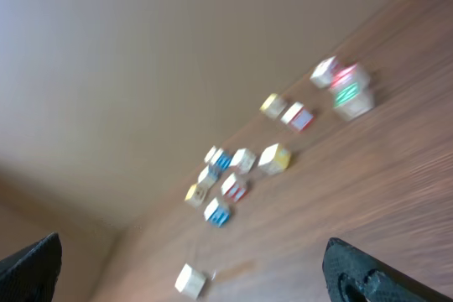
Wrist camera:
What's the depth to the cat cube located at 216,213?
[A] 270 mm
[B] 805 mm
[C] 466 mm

[C] 466 mm

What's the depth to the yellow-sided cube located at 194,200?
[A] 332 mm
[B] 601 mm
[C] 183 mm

[B] 601 mm

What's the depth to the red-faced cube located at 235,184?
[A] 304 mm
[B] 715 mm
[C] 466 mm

[C] 466 mm

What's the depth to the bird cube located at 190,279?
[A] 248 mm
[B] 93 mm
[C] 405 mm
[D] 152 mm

[C] 405 mm

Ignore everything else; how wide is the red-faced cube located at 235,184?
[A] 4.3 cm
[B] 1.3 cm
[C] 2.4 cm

[A] 4.3 cm

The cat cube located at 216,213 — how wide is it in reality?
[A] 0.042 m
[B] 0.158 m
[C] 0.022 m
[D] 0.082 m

[A] 0.042 m

